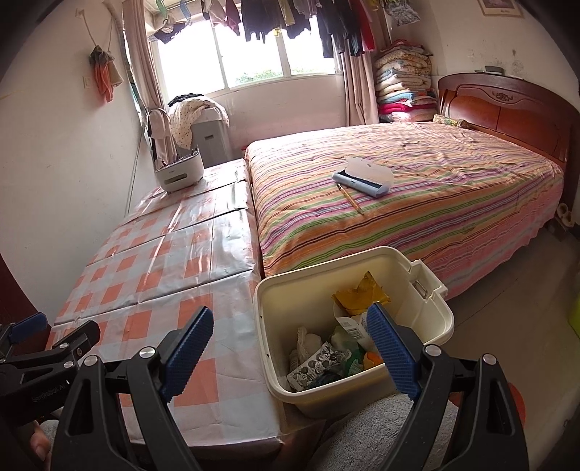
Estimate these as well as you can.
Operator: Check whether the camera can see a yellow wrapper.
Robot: yes
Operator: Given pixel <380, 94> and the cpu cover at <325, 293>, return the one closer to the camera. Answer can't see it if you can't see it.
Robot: can't see it
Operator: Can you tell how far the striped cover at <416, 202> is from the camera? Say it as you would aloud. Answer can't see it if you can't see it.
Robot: four hundred seventeen millimetres
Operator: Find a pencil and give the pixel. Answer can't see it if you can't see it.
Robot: <349, 193>
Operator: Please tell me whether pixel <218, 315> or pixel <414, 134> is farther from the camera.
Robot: pixel <414, 134>
